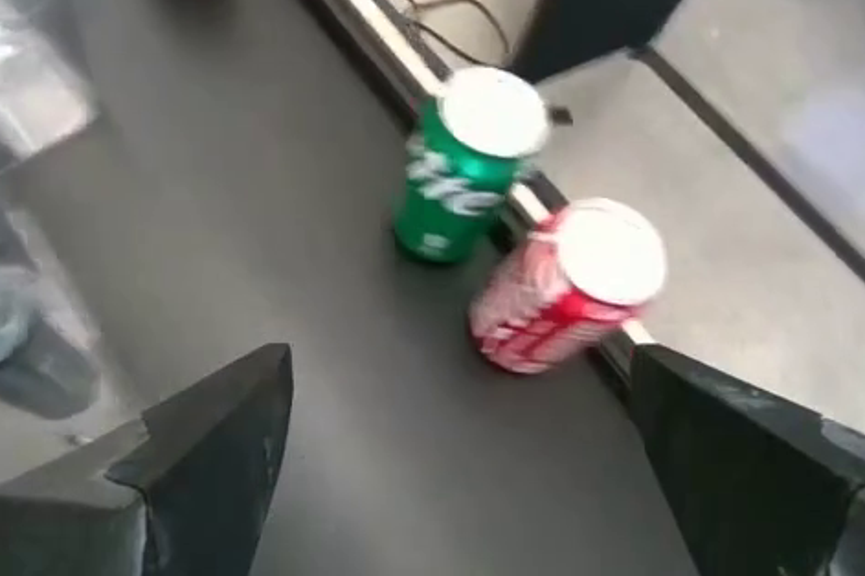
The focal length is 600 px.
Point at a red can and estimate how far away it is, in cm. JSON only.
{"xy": [570, 285], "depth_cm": 27.4}
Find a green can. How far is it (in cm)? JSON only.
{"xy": [449, 184], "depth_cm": 30.8}
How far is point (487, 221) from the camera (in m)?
0.35
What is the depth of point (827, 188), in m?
1.68
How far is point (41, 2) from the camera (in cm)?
41.4
